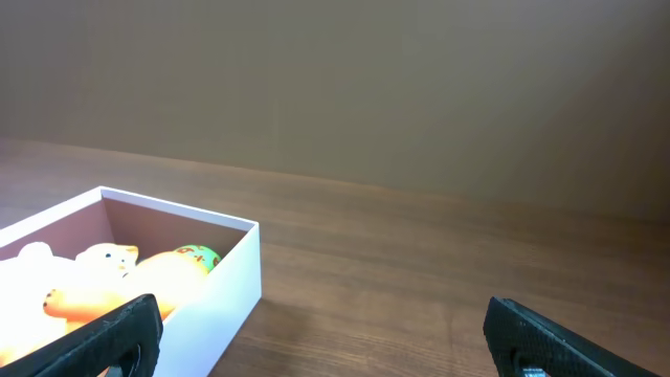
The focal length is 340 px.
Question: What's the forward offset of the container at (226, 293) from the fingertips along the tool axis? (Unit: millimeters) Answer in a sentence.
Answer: In the gripper's forward direction, the gap from the tips to the container at (226, 293) measures 143 millimeters.

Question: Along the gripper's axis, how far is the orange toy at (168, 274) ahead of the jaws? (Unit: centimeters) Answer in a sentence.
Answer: Counting only the direction the gripper points, the orange toy at (168, 274) is ahead of the jaw tips by 16 centimeters.

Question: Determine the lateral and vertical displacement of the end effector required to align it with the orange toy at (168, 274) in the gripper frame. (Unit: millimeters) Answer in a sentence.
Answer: The in-plane displacement from the gripper axis to the orange toy at (168, 274) amounts to 140 millimeters left and 116 millimeters down.

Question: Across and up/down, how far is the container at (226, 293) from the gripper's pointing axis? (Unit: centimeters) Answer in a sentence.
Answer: To line the gripper up with the container at (226, 293) in its own frame, it should move 9 centimeters left and 12 centimeters down.

